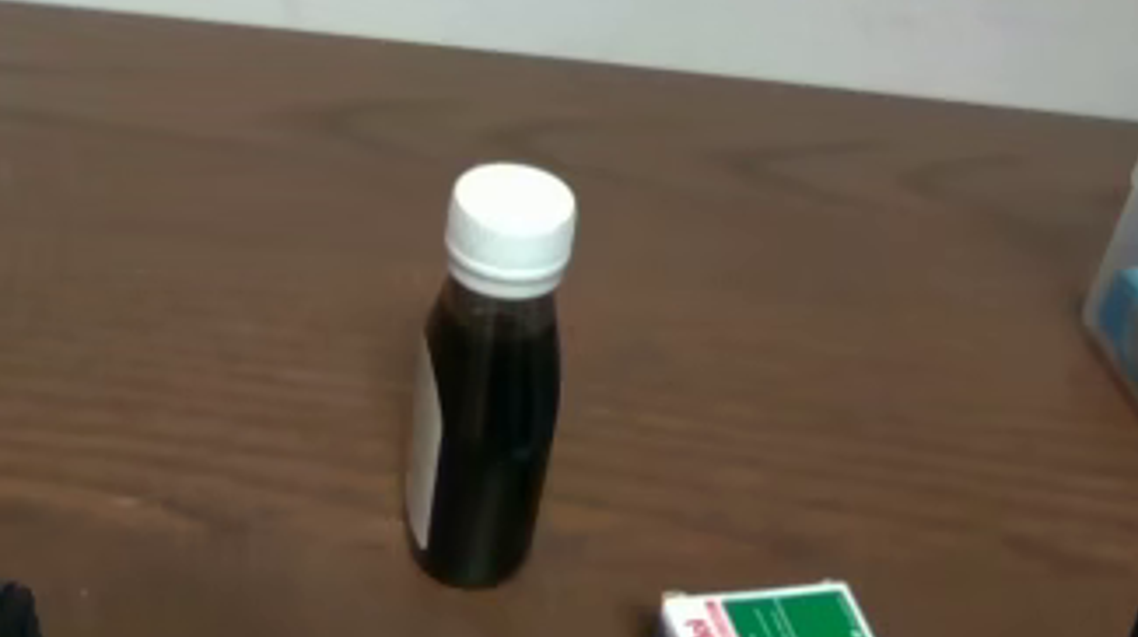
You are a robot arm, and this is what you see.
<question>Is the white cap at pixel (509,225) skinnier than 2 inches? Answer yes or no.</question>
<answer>Yes.</answer>
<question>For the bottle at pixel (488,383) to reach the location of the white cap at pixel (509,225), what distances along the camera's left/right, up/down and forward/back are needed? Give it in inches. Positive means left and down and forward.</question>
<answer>[-0.2, -1.5, -0.7]</answer>
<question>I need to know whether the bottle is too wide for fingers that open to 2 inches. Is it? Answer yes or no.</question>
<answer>No.</answer>
